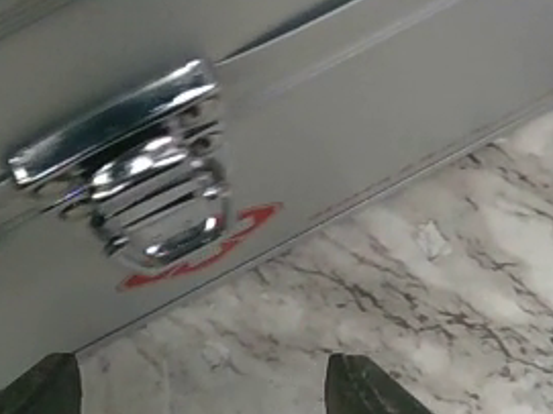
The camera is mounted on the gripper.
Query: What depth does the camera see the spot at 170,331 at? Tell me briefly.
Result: It's roughly 224 millimeters from the lens.
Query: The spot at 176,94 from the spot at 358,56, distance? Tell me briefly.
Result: Best guess: 37 millimeters.
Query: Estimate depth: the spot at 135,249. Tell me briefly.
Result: Its depth is about 131 millimeters.
